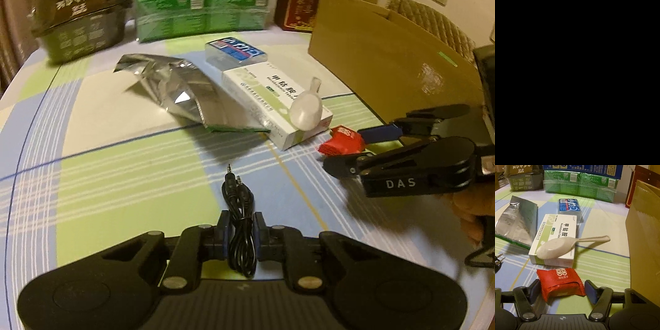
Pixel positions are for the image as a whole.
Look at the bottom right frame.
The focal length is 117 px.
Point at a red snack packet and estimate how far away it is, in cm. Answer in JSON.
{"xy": [561, 280], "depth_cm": 14.2}
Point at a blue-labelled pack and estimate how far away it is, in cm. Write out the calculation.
Position in the image: (569, 207)
Edge pixels: (557, 211), (581, 211)
Apparent size = 581 − 557 = 24 px
Physical size ≈ 5.4 cm
Depth = focal length × physical size ÷ apparent size = 117 × 5.4 ÷ 24 = 26.3 cm
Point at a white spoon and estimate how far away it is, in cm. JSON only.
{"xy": [557, 247], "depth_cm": 17.6}
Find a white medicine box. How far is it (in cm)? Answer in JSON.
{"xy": [556, 226], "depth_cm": 22.0}
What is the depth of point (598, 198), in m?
0.368
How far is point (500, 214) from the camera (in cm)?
30.9
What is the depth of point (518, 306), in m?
0.067
